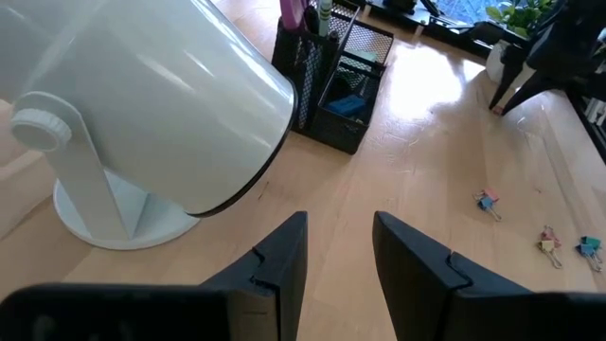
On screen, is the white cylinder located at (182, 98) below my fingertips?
no
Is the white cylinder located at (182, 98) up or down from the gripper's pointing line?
up
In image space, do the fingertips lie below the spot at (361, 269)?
no
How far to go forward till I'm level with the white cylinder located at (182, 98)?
0.039 m
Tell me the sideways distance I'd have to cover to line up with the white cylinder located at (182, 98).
left: 0.064 m
